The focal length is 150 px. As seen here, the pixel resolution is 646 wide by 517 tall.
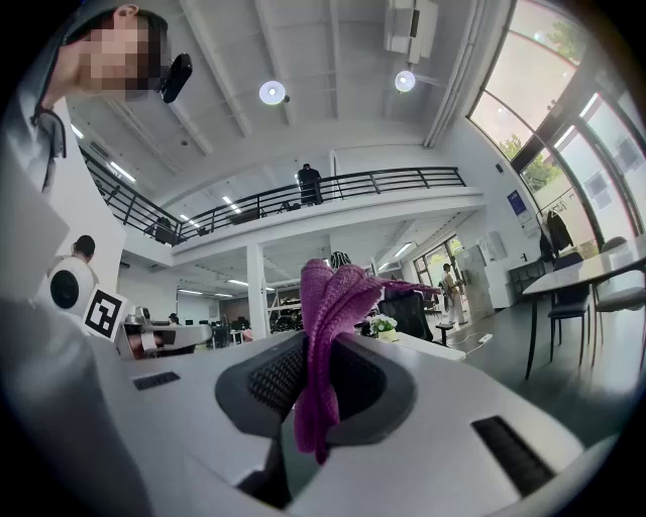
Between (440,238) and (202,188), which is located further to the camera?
(440,238)

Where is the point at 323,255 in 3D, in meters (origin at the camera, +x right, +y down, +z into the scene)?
(0.082, -0.005, 4.536)

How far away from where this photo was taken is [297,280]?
255.9cm

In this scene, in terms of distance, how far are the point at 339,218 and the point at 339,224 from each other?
121mm

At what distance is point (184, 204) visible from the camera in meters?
5.029

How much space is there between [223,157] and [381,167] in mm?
4611

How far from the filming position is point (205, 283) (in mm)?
4405

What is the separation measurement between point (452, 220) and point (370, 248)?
2.634m

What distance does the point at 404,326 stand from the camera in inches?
57.27

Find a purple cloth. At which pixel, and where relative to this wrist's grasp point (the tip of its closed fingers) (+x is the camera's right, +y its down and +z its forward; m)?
(335, 294), offset (0.017, -0.028, -0.008)

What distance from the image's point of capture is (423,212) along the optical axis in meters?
2.541

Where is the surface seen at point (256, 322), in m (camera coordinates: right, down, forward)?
(-1.044, 1.089, 2.274)

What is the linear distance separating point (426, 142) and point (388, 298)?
4.770m

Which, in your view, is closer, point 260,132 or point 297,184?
point 297,184

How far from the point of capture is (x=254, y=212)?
10.465 feet

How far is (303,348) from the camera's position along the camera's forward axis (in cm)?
8.7

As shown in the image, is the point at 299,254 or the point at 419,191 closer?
the point at 419,191

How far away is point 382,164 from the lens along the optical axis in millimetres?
3379
